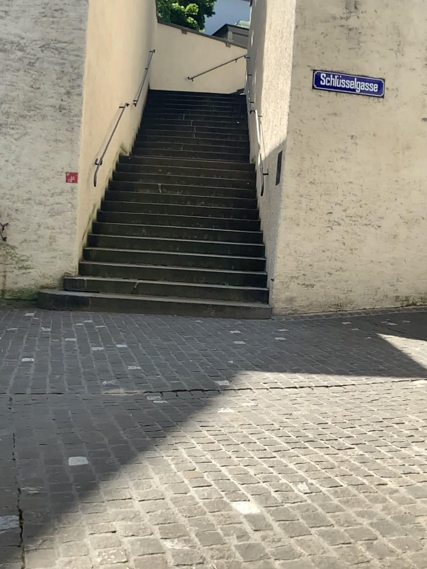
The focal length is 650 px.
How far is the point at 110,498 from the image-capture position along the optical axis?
7.78 ft

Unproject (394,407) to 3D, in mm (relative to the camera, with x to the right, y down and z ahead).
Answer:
(1083, 735, 3894)

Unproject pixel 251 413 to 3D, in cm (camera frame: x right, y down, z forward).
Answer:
(22, 74, 371)

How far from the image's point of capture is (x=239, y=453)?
298 centimetres

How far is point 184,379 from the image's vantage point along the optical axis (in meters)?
4.53

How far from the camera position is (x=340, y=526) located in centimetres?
226

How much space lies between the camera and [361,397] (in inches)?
162

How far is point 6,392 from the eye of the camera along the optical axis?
395 centimetres

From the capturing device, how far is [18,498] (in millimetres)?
2317

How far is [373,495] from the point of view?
254 centimetres

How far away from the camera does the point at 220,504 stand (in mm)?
2378

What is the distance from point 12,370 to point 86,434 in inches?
63.0

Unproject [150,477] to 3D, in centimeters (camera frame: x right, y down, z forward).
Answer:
(-26, 79, 261)
